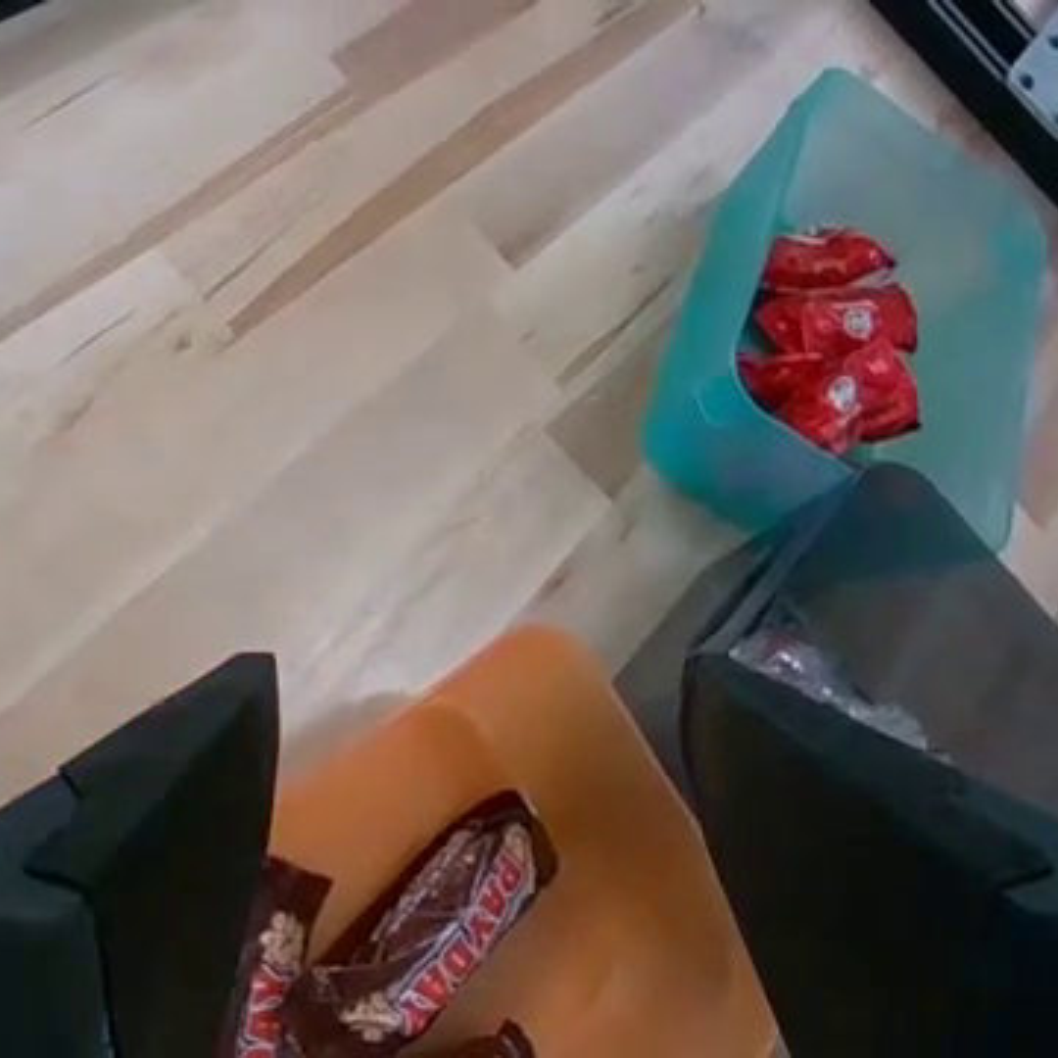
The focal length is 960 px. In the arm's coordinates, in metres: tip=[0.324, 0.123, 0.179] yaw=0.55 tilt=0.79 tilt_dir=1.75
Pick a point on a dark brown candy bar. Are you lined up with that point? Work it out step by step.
Dark brown candy bar: at (409, 953)
Going straight down, the gripper lands at: (223, 828)
Gap right in the picture ≈ 0.050 m
Gap up in the picture ≈ -0.033 m
Picture right, in the arm's axes = (cos(yaw), sin(yaw)) = (cos(0.55), sin(0.55)) = (0.853, 0.523)
Picture up, in the arm's axes = (-sin(yaw), cos(yaw)) = (-0.523, 0.853)
Move = gap right * picture right + gap up * picture up = 0.050 * (0.853, 0.523) + (-0.033) * (-0.523, 0.853) = (0.060, -0.002) m
Target = tip + move = (0.324, 0.123) + (0.060, -0.002) = (0.384, 0.121) m
Length of the move = sqrt(0.060^2 + (-0.002)^2) = 0.060 m
Lined up (within 0.02 m)? 0.060 >= 0.02, so no
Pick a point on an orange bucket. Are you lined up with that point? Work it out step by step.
Orange bucket: at (618, 974)
Going straight down, the gripper lands at: (223, 828)
Gap right in the picture ≈ 0.129 m
Gap up in the picture ≈ -0.042 m
Picture right, in the arm's axes = (cos(yaw), sin(yaw)) = (cos(0.55), sin(0.55)) = (0.853, 0.523)
Picture up, in the arm's axes = (-sin(yaw), cos(yaw)) = (-0.523, 0.853)
Move = gap right * picture right + gap up * picture up = 0.129 * (0.853, 0.523) + (-0.042) * (-0.523, 0.853) = (0.132, 0.032) m
Target = tip + move = (0.324, 0.123) + (0.132, 0.032) = (0.456, 0.155) m
Length of the move = sqrt(0.132^2 + 0.032^2) = 0.136 m
Lined up (within 0.02 m)? 0.136 >= 0.02, so no
